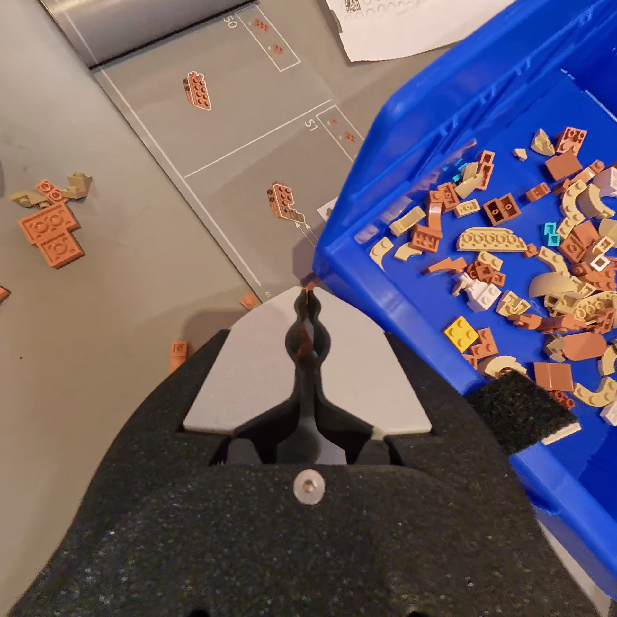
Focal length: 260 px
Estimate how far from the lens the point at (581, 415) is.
about 15.8 cm

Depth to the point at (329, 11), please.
about 19.5 cm

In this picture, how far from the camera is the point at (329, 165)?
about 17.0 cm

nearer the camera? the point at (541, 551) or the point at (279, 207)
the point at (541, 551)

